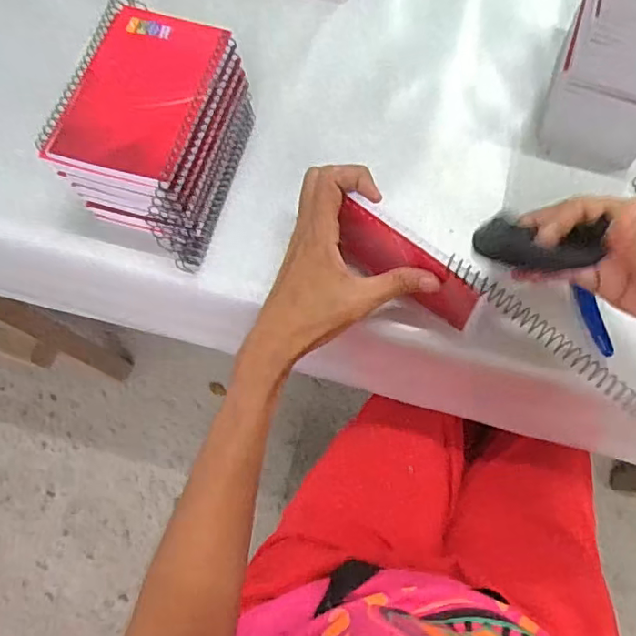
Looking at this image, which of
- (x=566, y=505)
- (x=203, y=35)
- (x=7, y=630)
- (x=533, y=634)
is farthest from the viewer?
(x=7, y=630)

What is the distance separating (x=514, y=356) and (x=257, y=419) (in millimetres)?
199

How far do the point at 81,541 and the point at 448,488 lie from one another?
0.796 metres

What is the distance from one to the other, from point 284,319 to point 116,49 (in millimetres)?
217

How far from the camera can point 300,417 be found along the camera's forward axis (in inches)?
44.42

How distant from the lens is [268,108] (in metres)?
0.479

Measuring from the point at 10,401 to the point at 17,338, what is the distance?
169 mm

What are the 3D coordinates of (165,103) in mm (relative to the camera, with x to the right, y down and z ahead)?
(-99, -140, 376)

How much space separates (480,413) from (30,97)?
480 millimetres

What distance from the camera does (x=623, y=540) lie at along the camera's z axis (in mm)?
1062

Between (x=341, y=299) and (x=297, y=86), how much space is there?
22.4 centimetres

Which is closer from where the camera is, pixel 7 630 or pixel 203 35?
pixel 203 35

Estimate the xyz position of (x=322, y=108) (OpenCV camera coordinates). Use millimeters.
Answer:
(4, -178, 482)

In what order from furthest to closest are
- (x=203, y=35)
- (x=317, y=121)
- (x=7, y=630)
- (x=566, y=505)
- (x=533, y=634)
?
(x=7, y=630) > (x=566, y=505) > (x=317, y=121) > (x=203, y=35) > (x=533, y=634)

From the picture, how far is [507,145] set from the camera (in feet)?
1.551

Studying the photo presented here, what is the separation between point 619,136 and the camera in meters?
0.435

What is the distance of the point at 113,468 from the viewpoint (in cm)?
110.2

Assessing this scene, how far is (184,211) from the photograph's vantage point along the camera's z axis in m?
0.387

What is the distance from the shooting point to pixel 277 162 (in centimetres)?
46.2

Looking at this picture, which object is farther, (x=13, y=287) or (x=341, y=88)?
(x=13, y=287)

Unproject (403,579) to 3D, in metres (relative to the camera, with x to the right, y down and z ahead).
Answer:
(0.063, 0.192, 0.401)

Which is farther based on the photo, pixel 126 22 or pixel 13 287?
pixel 13 287

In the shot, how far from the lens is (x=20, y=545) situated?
3.399 feet
